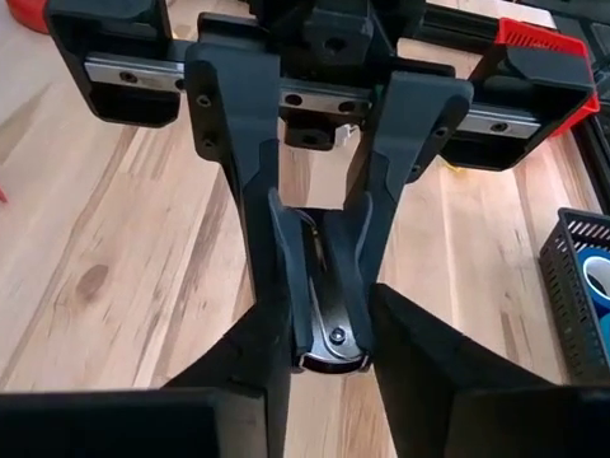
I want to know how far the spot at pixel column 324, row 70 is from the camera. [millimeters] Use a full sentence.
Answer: The camera is separated from the spot at pixel column 324, row 70 by 150 mm.
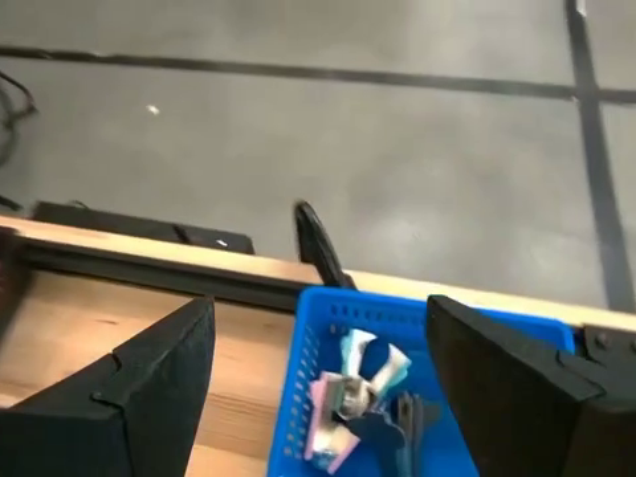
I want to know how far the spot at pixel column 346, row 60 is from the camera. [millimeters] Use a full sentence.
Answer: The camera is separated from the spot at pixel column 346, row 60 by 1806 mm.
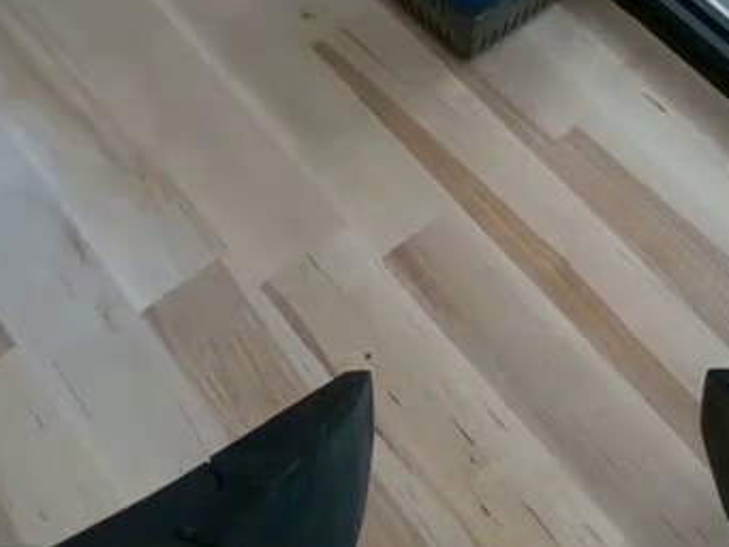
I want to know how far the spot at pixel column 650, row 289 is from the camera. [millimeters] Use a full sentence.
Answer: The camera is separated from the spot at pixel column 650, row 289 by 284 mm.
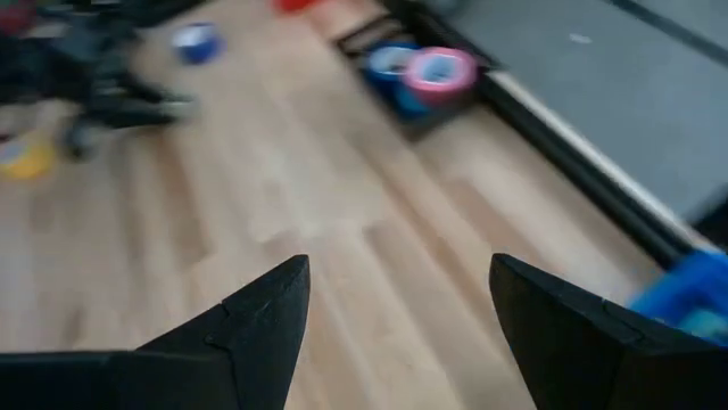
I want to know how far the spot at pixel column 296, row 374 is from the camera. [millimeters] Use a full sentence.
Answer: The camera is separated from the spot at pixel column 296, row 374 by 298 mm.
